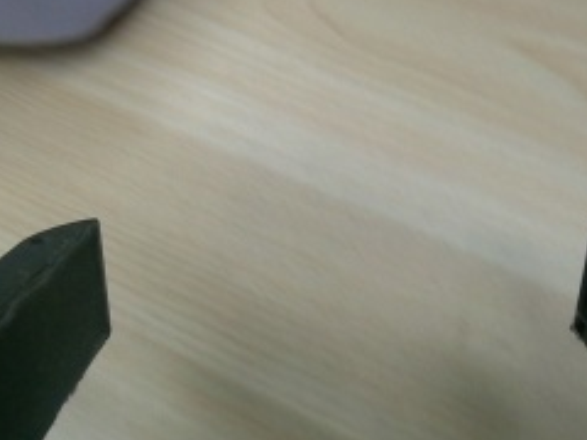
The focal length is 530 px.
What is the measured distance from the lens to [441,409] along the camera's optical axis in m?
0.114

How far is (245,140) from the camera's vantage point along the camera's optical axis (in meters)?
0.142

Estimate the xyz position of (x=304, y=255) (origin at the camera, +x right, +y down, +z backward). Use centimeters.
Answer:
(0.3, 0.8, -12.9)

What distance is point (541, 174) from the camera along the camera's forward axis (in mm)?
135

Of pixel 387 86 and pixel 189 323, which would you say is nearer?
pixel 189 323

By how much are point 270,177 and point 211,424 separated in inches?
2.38

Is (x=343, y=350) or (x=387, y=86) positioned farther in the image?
(x=387, y=86)

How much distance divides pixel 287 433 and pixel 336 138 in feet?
0.242

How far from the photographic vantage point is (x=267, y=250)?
0.130 m

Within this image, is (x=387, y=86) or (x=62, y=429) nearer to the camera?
(x=62, y=429)

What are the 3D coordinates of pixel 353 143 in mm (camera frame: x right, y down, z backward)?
(16, -21, -141)

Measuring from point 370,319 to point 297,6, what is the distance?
9.7 cm

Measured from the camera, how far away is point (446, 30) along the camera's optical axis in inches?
6.08

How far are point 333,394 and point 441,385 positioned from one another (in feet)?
0.077

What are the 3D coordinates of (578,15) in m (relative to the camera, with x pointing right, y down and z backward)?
(0.085, -0.061, -0.155)

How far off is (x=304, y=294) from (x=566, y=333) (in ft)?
0.195

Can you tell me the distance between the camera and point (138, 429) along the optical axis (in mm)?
115

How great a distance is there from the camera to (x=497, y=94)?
145 mm

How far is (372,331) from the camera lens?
121 mm

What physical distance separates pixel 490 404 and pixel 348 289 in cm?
3.9

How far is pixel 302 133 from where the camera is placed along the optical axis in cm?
14.3
